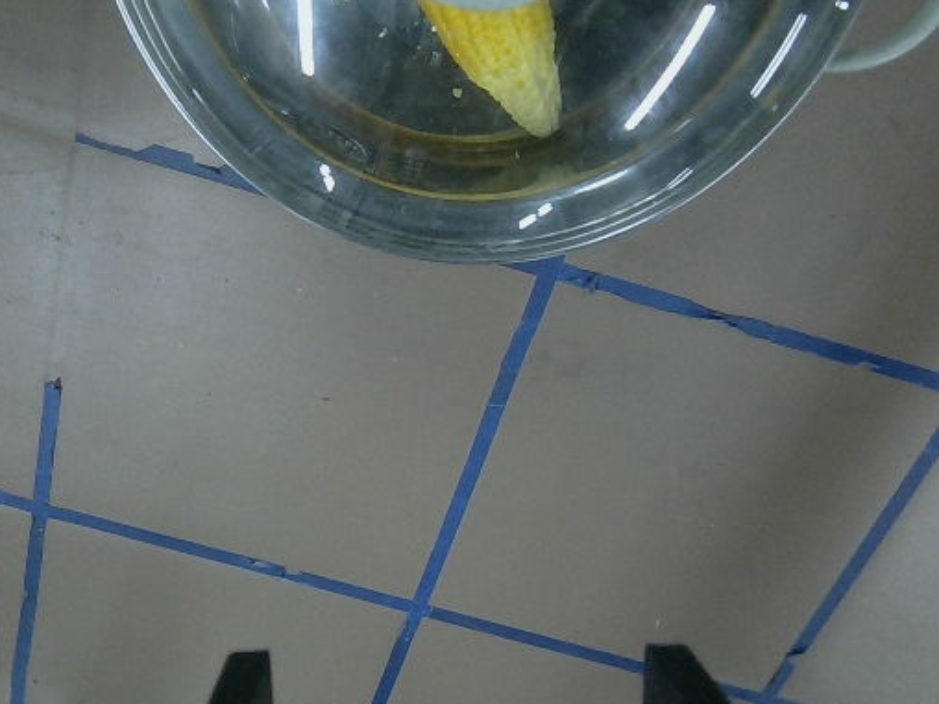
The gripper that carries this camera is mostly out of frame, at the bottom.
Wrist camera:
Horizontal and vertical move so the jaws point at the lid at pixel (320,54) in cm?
Roughly 4.2 cm to the left and 17.0 cm up.

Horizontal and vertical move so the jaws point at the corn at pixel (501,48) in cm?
Roughly 2.1 cm to the right and 14.5 cm up.

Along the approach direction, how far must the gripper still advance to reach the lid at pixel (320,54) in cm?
Around 22.0 cm to go.

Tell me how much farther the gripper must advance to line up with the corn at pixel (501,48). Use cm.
Looks like 11.5 cm.

